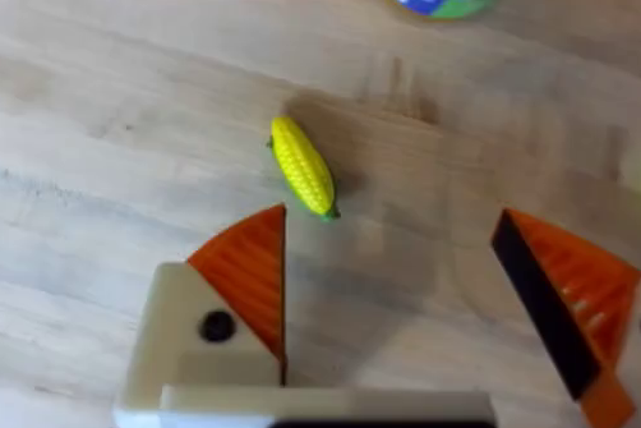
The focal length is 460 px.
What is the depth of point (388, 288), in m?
0.405
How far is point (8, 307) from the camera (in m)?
0.388
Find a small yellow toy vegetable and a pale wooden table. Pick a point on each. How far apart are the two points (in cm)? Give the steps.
Small yellow toy vegetable: pixel (304, 166), depth ≈ 37.1 cm
Pale wooden table: pixel (37, 187), depth ≈ 39.6 cm
Offset in the image plane ≈ 22.6 cm
Depth offset = 39.6 − 37.1 = 2.5 cm
Straight-line distance = √(offset in the image plane² + depth offset²) = √(22.6² + 2.5²) = 22.7 cm
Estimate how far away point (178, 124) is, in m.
0.405
